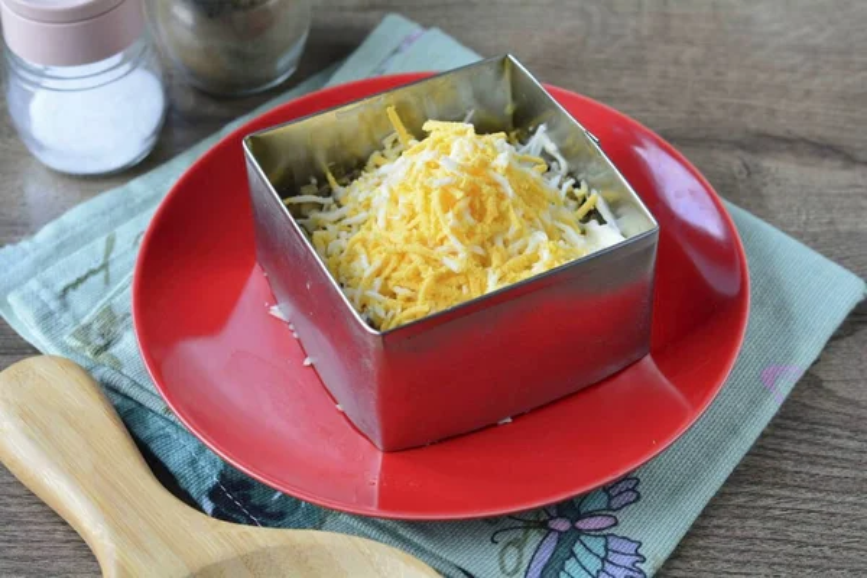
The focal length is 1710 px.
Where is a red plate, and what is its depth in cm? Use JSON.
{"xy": [458, 473], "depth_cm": 51.4}
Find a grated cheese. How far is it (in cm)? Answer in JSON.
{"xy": [451, 218], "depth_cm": 52.3}
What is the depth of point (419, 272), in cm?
52.0
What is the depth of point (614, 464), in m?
0.51
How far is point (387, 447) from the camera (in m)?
0.52
